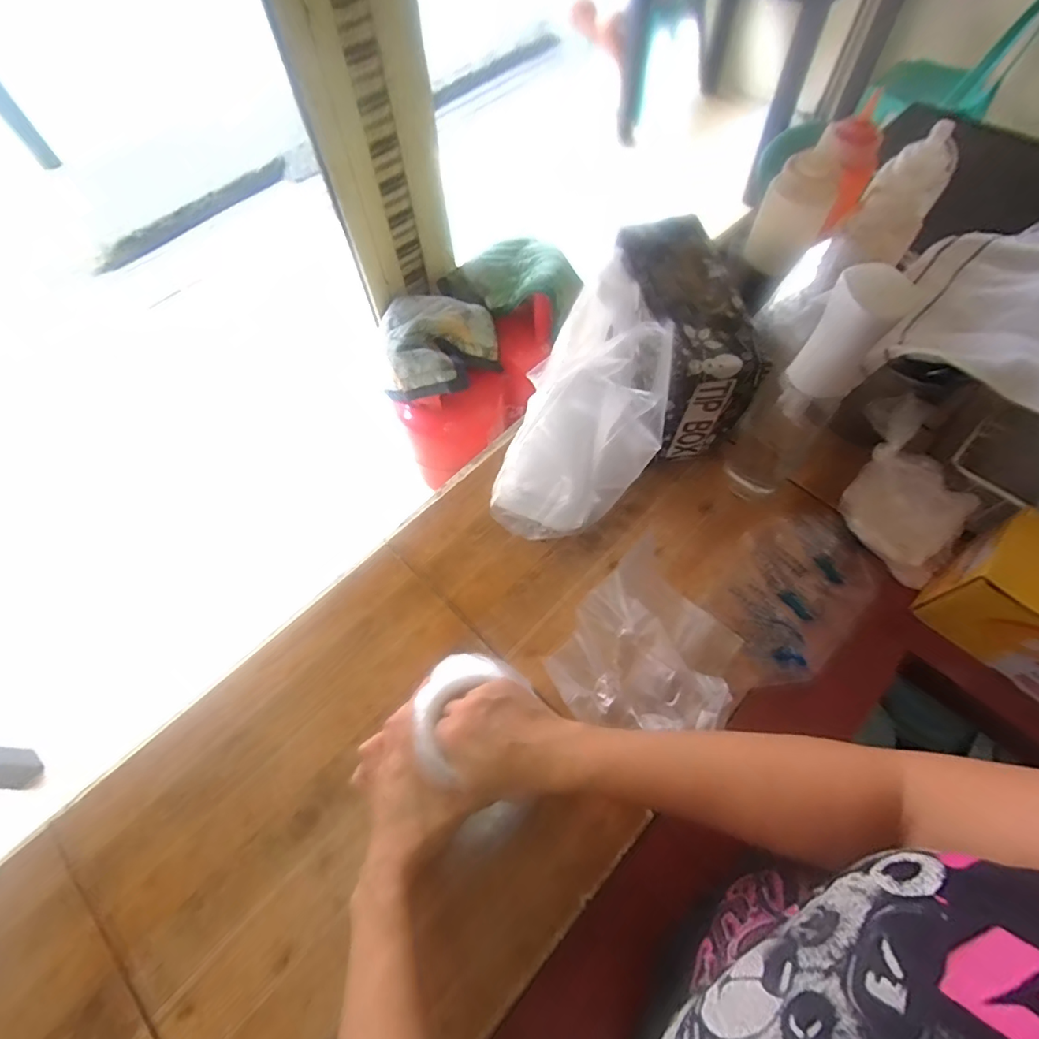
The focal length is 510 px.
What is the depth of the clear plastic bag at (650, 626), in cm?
50.8
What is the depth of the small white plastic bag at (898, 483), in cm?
55.3
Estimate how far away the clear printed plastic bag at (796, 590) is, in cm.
56.8
